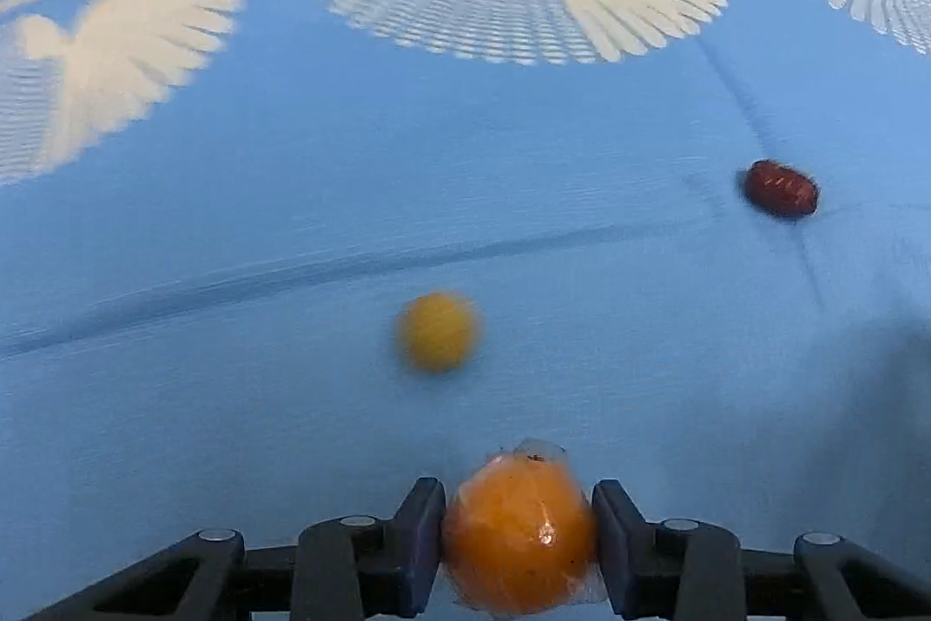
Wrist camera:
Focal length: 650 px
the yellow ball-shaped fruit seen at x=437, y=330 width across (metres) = 0.028
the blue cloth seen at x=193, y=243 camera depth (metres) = 0.241
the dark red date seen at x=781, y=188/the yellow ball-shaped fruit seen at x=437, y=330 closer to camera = yellow ball-shaped fruit
